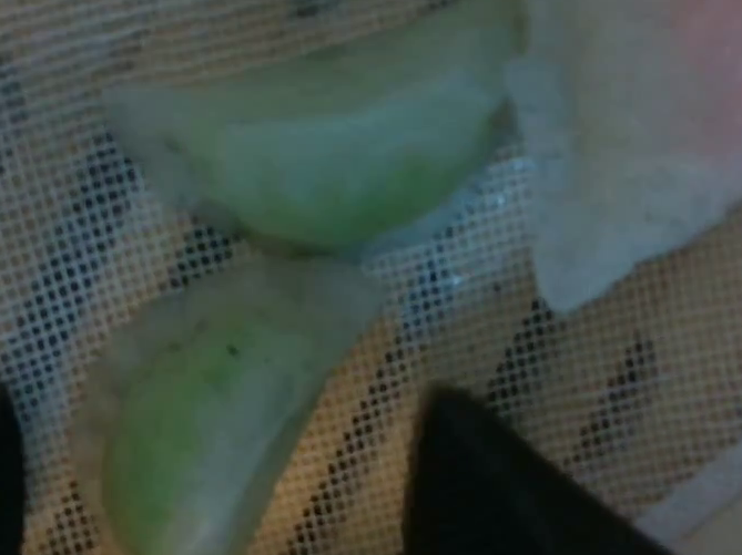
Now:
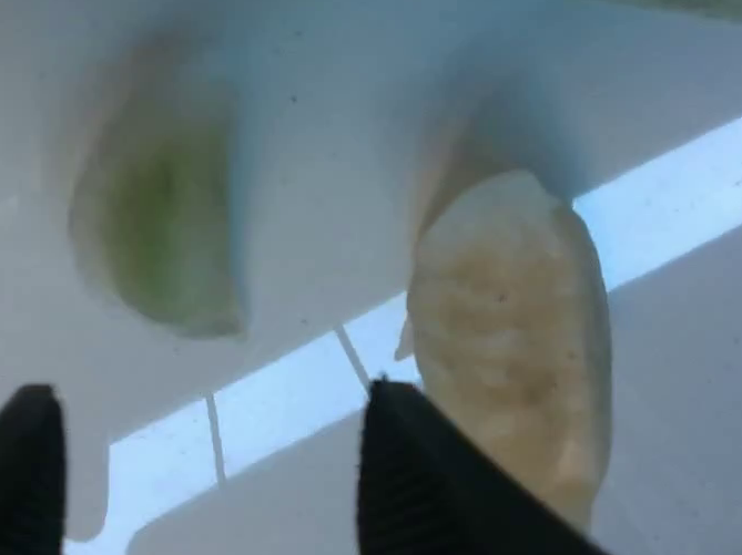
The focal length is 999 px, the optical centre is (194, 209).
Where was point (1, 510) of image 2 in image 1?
on the gripper
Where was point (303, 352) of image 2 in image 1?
out of view
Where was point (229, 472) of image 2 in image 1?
out of view
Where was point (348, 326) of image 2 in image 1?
out of view
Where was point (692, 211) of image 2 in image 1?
out of view
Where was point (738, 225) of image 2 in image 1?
out of view
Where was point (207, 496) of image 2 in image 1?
out of view
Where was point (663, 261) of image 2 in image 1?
out of view
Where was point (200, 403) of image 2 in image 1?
out of view
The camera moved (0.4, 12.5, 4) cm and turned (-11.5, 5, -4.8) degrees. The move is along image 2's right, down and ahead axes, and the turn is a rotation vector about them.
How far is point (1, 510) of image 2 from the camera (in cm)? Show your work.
Same point in image 1: it moves with the camera, so can't triangulate
Depth by eye ≈ 8.7 cm
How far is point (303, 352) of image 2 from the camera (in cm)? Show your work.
Same point in image 1: out of view, so can't triangulate
Depth by eye ≈ 17.2 cm
